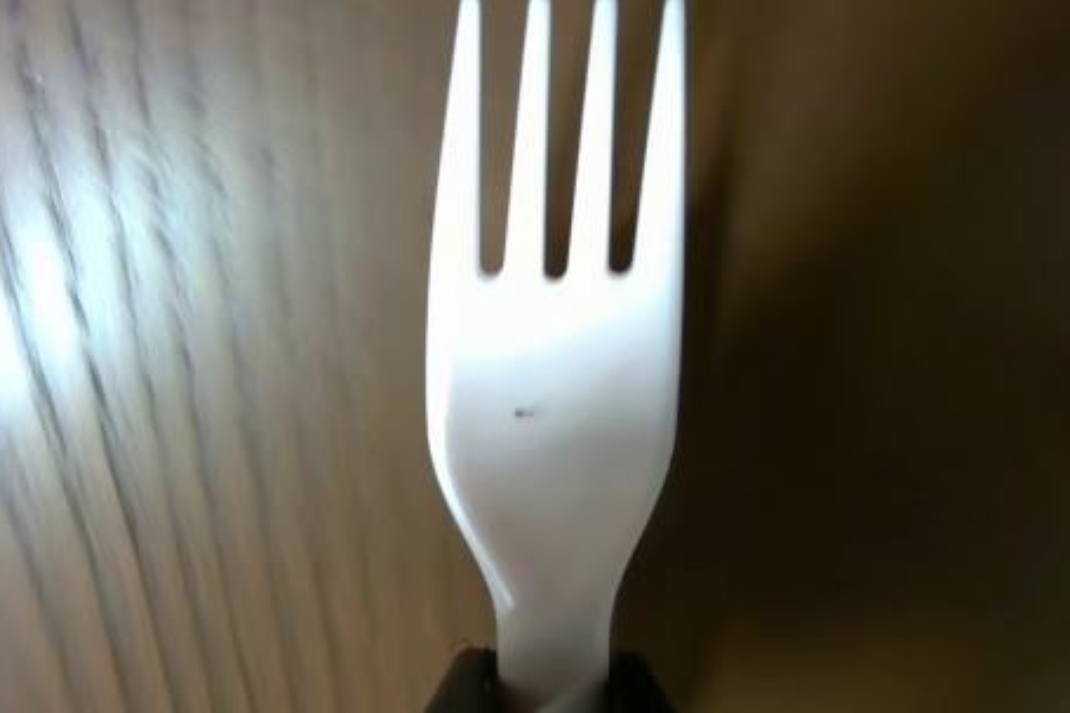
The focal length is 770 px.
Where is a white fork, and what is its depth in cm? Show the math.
Location: (551, 372)
Edge pixels: (429, 414), (673, 422)
Size in the image = √((673 − 429)² + (422 − 414)²) = 244 px
Physical size ≈ 3.1 cm
Depth = focal length × physical size ÷ size in the image = 770 × 3.1 ÷ 244 = 9.8 cm
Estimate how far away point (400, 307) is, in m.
0.098
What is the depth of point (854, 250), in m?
0.100
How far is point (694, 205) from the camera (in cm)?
9.4
